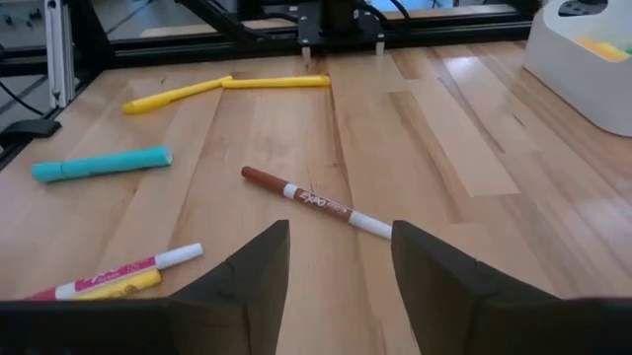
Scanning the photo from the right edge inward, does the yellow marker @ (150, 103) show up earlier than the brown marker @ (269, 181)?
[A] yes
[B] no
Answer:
[B] no
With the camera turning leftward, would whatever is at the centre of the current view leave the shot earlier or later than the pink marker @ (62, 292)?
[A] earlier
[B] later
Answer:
[A] earlier
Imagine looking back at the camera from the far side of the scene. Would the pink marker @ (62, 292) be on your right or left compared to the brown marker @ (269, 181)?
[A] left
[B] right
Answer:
[B] right
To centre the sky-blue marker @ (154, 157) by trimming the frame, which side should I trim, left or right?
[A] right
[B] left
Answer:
[A] right
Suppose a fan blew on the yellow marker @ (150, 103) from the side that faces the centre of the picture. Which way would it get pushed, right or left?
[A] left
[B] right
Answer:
[A] left
